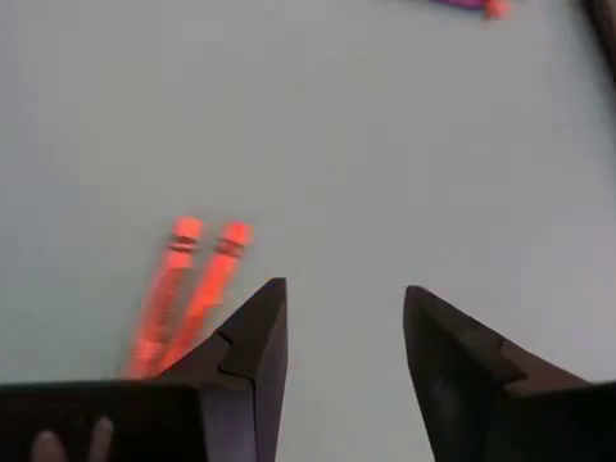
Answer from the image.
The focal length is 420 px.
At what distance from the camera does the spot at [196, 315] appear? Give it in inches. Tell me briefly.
Along the camera's viewing axis, the spot at [196, 315] is 6.0 inches out.
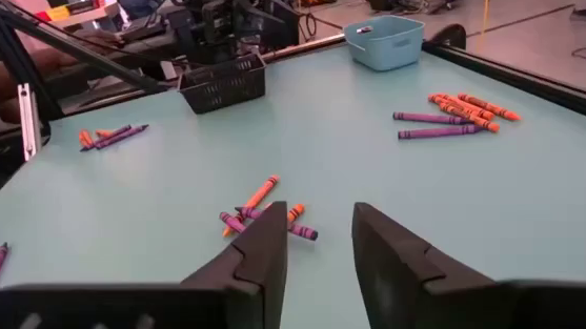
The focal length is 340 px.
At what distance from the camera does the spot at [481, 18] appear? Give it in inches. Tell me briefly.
Along the camera's viewing axis, the spot at [481, 18] is 114.1 inches out.
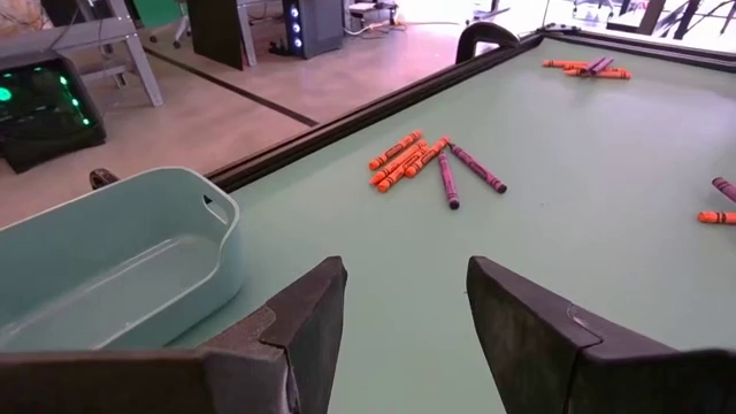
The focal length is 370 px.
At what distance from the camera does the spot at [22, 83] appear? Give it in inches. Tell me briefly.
Along the camera's viewing axis, the spot at [22, 83] is 65.5 inches out.
